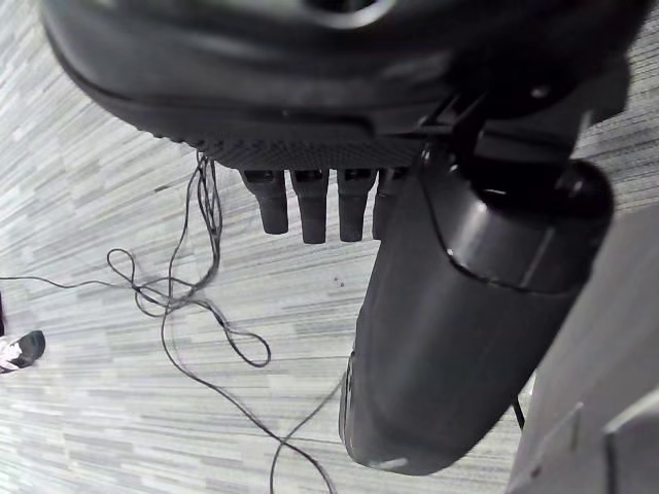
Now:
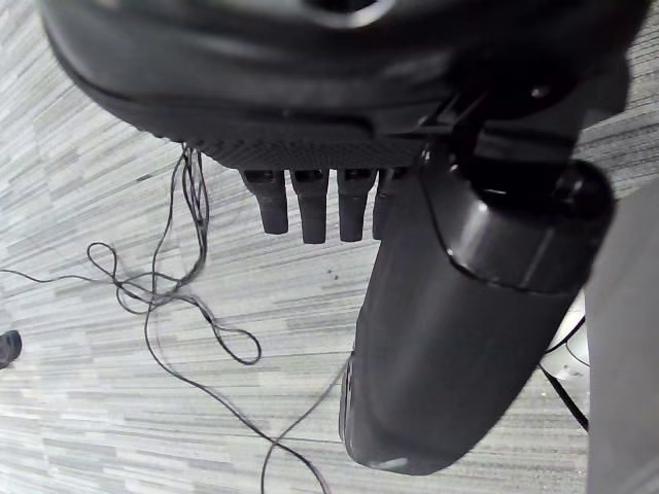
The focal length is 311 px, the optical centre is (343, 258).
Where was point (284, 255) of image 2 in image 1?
[293, 263]
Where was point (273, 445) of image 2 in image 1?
[281, 444]
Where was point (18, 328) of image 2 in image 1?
[42, 329]
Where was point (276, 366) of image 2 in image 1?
[284, 369]
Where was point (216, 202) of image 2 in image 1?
[229, 211]
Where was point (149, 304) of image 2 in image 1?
[166, 307]
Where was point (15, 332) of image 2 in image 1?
[40, 332]
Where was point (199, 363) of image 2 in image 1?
[212, 365]
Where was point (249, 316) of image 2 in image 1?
[259, 320]
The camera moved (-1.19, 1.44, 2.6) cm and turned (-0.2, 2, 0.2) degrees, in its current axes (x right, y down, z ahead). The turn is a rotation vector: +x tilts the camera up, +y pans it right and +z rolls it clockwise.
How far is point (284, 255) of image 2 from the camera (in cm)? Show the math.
Same point in image 1: (293, 263)
Lens distortion: small
Corrected for the turn = (293, 263) rotated by (0.2, -2, -0.2) degrees = (282, 262)
Parallax in y = 262 - 255 = 7 px, too small to triangulate
Depth ≈ 64.8 cm
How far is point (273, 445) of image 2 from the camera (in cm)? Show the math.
Same point in image 1: (281, 444)
Lens distortion: small
Corrected for the turn = (281, 444) rotated by (0.2, -2, -0.2) degrees = (270, 444)
Parallax in x = 270 - 273 = -3 px, too small to triangulate
Depth ≈ 73.0 cm
